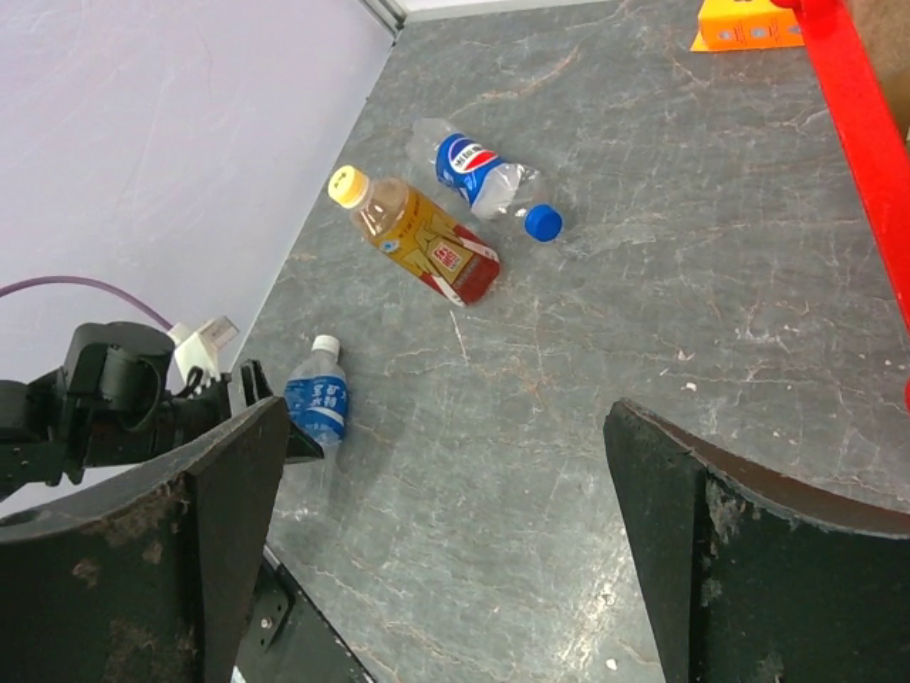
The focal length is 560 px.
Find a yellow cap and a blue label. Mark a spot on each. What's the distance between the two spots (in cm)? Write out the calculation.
Yellow cap: pixel (349, 185), depth ≈ 43.5 cm
Blue label: pixel (462, 162), depth ≈ 55.1 cm
Gap across the image ≈ 10.7 cm
Depth gap = 55.1 − 43.5 = 11.6 cm
Straight-line distance = √(gap across the image² + depth gap²) = √(10.7² + 11.6²) = 15.8 cm
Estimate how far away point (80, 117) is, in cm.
65.8
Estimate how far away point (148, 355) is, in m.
0.433
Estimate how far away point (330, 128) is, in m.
0.876
